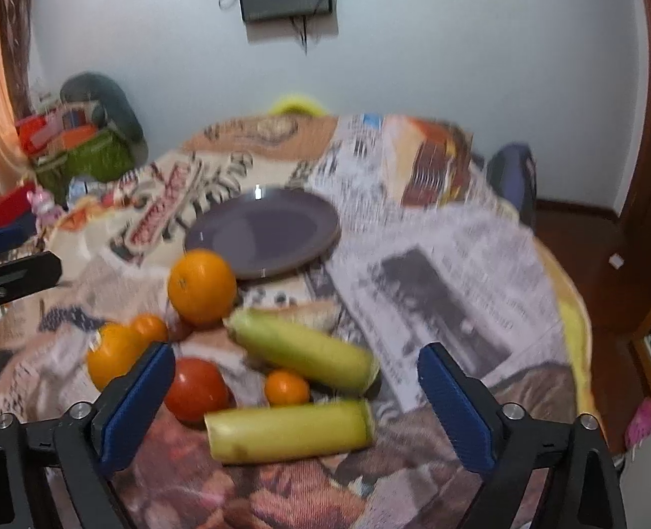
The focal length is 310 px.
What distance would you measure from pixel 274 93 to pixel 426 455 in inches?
58.76

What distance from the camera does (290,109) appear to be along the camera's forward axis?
4.354 ft

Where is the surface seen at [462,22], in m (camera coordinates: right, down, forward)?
(0.651, -1.071, 0.969)

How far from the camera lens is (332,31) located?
1.087m

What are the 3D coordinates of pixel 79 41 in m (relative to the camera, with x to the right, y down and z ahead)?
(-1.393, -1.326, 1.004)

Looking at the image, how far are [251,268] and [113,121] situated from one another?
5.202 feet

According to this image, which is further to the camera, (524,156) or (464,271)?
(524,156)

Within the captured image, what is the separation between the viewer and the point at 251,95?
1307mm

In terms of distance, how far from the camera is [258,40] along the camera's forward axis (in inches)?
44.33

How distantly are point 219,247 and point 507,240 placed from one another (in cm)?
37.6

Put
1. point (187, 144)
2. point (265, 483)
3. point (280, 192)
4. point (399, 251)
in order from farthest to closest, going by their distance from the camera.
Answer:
point (187, 144), point (280, 192), point (399, 251), point (265, 483)

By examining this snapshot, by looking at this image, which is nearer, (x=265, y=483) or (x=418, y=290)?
(x=265, y=483)

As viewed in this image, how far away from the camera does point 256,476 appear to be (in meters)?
0.160

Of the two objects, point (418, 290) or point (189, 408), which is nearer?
point (189, 408)

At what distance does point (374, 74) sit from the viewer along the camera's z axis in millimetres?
1204

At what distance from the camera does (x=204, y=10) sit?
1008 mm

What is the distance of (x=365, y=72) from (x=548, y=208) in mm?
1325

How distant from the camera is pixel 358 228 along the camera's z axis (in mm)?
392

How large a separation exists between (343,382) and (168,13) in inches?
67.53

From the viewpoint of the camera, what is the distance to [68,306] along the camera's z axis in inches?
10.85

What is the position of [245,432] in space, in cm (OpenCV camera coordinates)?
(-4.7, 10.3, 16.6)

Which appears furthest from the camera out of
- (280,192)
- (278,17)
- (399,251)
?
(278,17)

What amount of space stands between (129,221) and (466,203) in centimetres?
53.4
